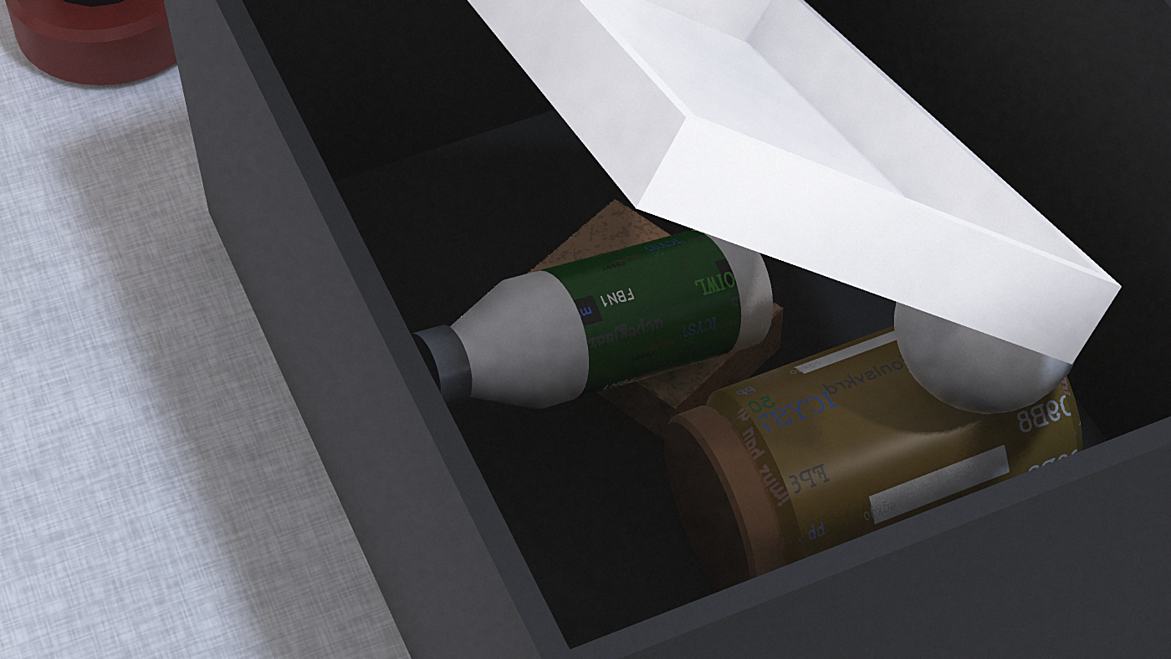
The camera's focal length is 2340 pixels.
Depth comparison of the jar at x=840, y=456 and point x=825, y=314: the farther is point x=825, y=314.
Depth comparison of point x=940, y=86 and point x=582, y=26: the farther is point x=940, y=86.
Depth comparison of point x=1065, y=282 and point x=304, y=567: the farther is point x=304, y=567.
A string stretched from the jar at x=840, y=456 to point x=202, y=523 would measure 10 inches.
